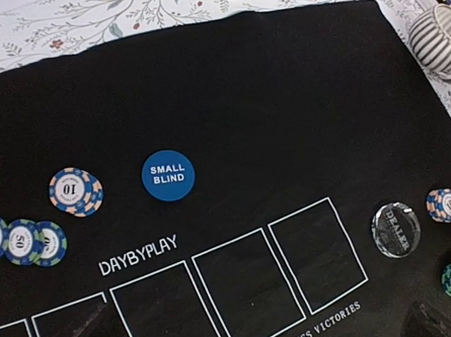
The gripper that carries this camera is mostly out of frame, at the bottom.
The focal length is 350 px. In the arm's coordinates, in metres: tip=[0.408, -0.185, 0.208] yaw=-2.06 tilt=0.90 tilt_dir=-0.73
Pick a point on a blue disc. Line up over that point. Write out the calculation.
Blue disc: at (168, 171)
Where the gripper would land: (197, 305)
Offset right in the picture ≈ -0.032 m
Offset up in the picture ≈ 0.118 m
Picture right, in the arm's axes = (cos(yaw), sin(yaw)) = (cos(-2.06), sin(-2.06)) = (-0.470, -0.883)
Picture up, in the arm's axes = (-sin(yaw), cos(yaw)) = (0.883, -0.470)
Move = offset right × picture right + offset up × picture up = -0.032 × (-0.470, -0.883) + 0.118 × (0.883, -0.470) = (0.119, -0.027) m
Target = tip + move = (0.408, -0.185) + (0.119, -0.027) = (0.527, -0.212) m
Distance to move = √(0.119² + (-0.027)²) = 0.122 m
Lined up to begin with (within 0.02 m)? 0.122 ≥ 0.02, so no
